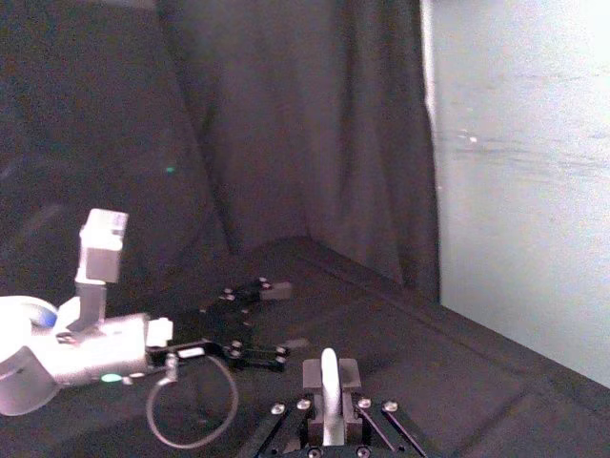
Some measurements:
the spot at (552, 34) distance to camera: 58.4 centimeters
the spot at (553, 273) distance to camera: 69.8 centimeters
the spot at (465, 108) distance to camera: 75.1 centimeters
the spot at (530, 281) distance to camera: 74.5 centimeters
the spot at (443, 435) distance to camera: 36.4 centimeters
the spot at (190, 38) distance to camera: 68.6 centimeters
